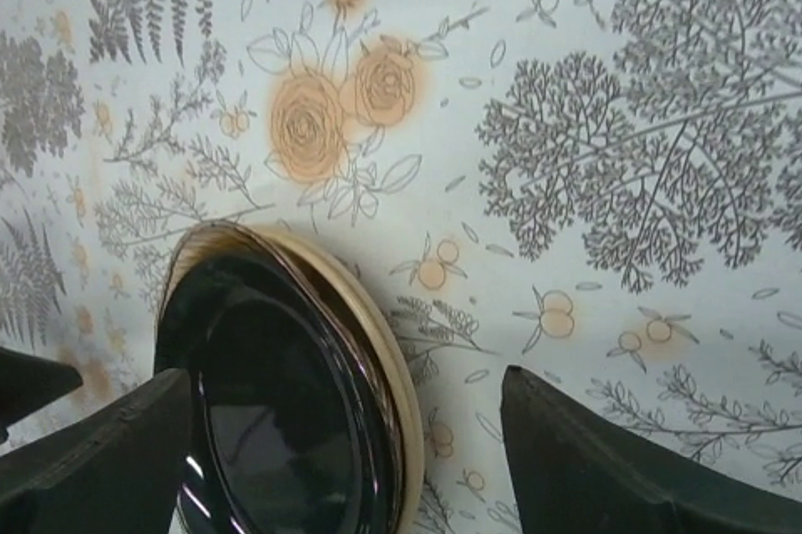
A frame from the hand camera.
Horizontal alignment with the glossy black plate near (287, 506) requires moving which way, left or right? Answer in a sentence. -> In this image, the glossy black plate near (287, 506) sits on the gripper's left.
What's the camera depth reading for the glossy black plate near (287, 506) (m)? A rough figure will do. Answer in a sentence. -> The z-distance from the camera to the glossy black plate near (287, 506) is 0.27 meters.
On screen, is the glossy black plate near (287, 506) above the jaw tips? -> No.
